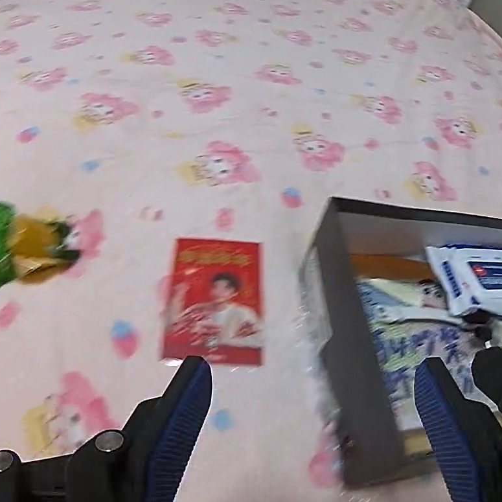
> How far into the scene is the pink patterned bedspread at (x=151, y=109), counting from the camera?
The pink patterned bedspread sits 19.5 in from the camera.
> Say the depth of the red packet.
The distance from the camera to the red packet is 13.6 in.
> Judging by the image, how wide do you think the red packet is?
The real-world width of the red packet is close to 3.4 in.
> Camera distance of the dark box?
Relative to the camera, the dark box sits at a depth of 9.7 in.
